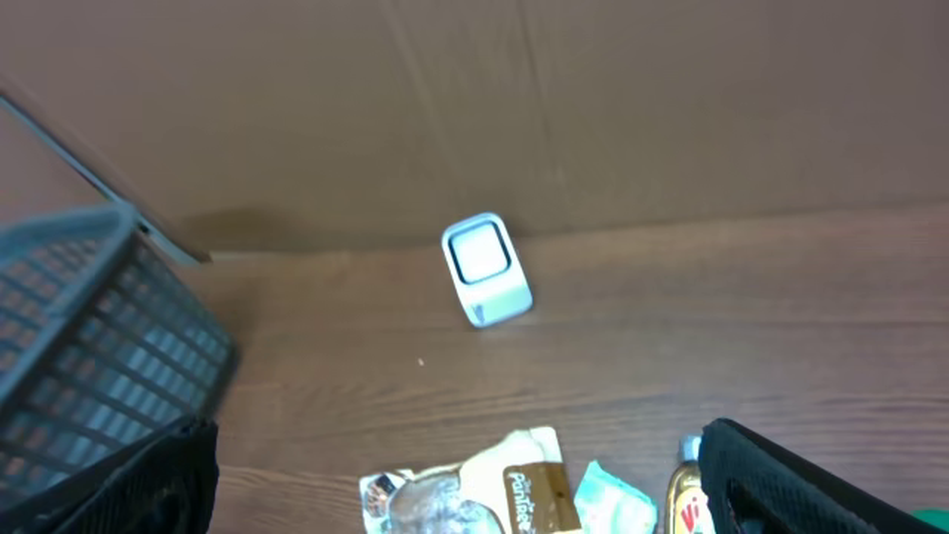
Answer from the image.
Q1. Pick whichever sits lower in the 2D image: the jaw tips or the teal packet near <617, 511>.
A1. the teal packet near <617, 511>

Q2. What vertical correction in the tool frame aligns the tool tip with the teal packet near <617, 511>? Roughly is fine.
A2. 13 inches down

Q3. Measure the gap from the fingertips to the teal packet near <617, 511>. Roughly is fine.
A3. 17 inches

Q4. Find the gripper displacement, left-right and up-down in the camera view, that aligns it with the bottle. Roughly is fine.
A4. 7 inches to the right and 12 inches down

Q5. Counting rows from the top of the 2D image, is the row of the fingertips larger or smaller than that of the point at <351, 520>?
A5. smaller

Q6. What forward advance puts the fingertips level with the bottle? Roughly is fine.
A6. 9 inches

